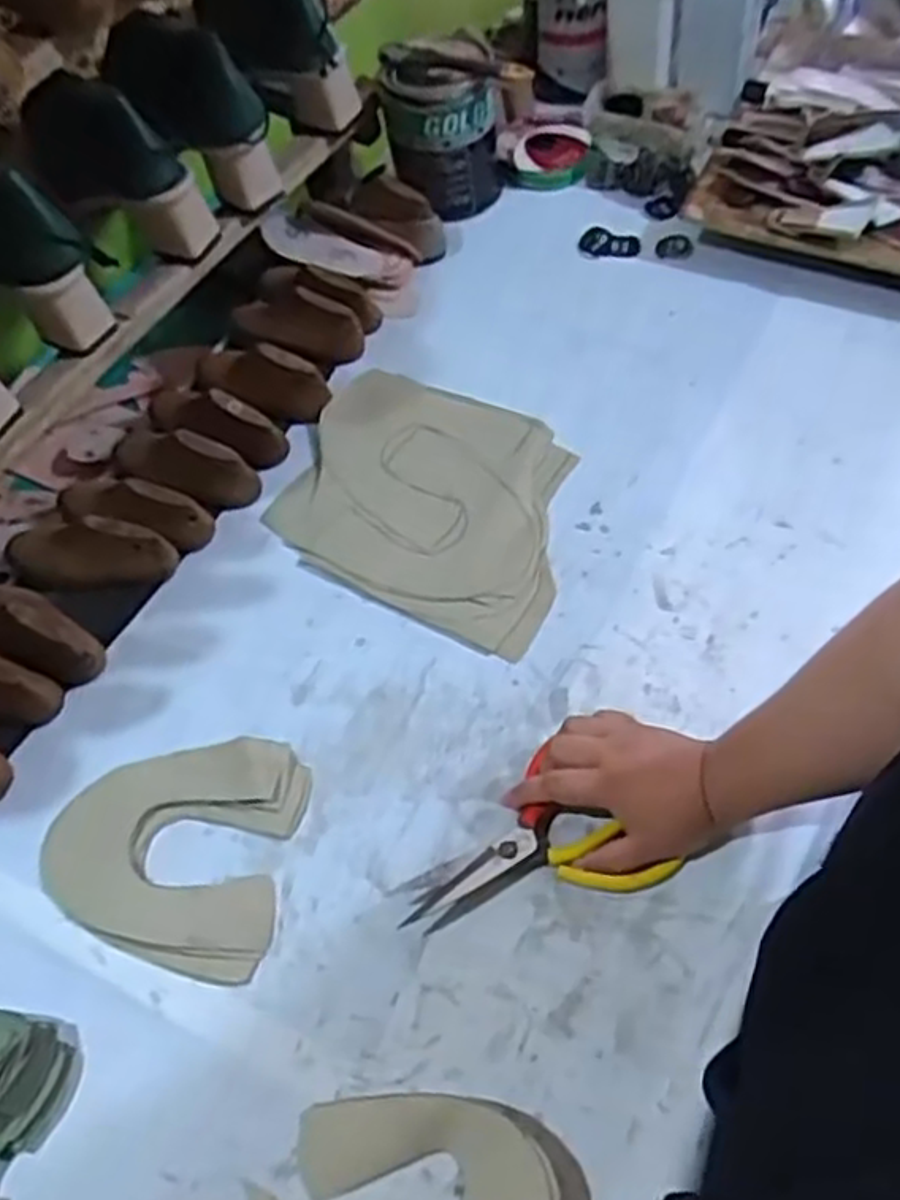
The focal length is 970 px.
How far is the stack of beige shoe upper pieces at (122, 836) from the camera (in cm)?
68.3
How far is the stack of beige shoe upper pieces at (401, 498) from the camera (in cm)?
82.3
